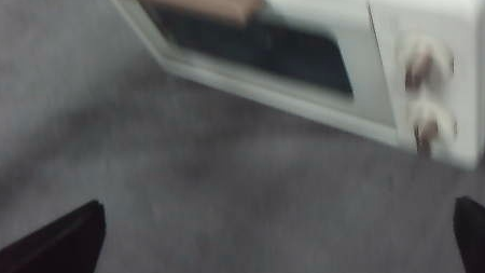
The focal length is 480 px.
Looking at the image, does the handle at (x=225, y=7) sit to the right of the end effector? Nope
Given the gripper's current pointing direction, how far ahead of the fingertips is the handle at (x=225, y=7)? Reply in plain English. Depth-wise, along the approach, the handle at (x=225, y=7) lies in front of the fingers by 9.2 in.
